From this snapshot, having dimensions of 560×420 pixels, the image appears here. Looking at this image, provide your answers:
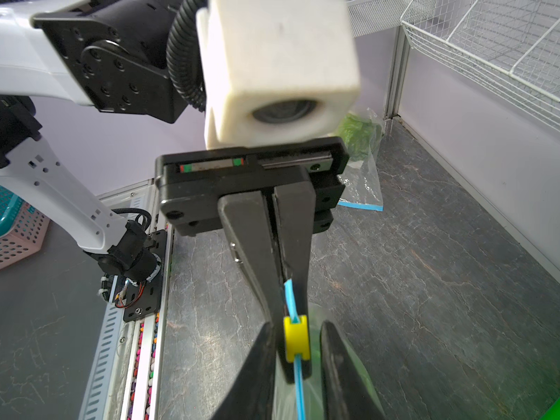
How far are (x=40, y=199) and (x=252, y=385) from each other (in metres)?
0.399

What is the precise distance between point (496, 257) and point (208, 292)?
1.860 feet

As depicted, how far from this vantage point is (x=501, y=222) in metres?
0.458

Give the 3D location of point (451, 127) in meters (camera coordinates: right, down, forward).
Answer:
(0.424, -0.189, 0.550)

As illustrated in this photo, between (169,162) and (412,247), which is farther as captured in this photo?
(412,247)

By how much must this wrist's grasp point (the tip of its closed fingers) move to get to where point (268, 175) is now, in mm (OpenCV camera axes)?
(-12, -65, 21)

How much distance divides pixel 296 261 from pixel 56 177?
0.381 m

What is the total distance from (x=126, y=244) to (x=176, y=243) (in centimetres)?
15.1

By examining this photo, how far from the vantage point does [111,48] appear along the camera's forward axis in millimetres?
144

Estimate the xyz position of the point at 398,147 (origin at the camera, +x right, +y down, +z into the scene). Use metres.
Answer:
(0.335, -0.166, 0.640)

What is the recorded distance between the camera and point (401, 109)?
2.344 ft

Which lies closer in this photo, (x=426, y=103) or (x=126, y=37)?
(x=126, y=37)

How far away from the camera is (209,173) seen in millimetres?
114

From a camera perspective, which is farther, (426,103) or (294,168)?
(426,103)

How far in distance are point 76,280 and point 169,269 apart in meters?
0.231

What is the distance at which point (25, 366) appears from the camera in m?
0.495

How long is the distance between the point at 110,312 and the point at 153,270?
0.113 metres

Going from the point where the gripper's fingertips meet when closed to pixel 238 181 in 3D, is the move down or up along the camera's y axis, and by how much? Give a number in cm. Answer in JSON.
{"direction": "up", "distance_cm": 6.1}

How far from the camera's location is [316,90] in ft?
0.176

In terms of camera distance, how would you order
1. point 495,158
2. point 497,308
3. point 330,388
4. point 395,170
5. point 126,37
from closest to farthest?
point 330,388, point 126,37, point 497,308, point 495,158, point 395,170

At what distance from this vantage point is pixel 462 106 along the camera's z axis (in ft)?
1.643

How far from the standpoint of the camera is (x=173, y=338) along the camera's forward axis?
1.525 feet

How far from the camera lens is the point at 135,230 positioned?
0.473 meters

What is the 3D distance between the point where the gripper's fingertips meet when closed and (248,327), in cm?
38.8

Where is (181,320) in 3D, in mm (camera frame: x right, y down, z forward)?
(-191, 203, 482)

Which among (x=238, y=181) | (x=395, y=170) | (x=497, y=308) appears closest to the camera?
(x=238, y=181)

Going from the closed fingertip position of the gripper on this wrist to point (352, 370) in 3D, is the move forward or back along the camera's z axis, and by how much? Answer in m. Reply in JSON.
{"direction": "back", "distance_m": 0.025}
